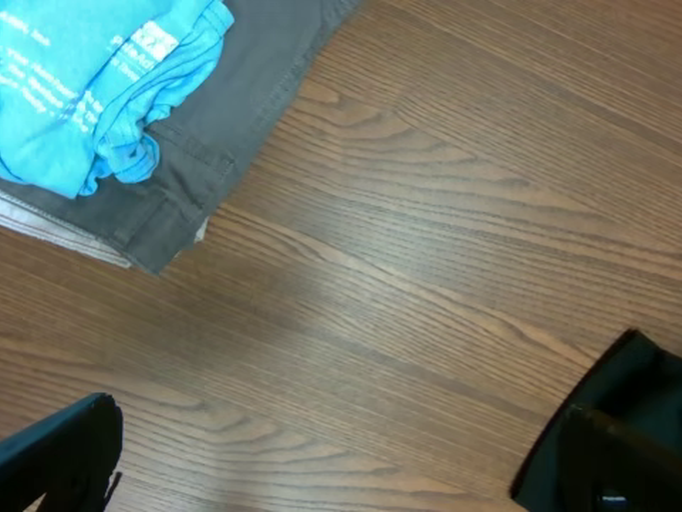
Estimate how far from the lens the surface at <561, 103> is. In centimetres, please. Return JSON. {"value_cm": 41.8}
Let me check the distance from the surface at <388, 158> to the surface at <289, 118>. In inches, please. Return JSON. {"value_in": 3.6}
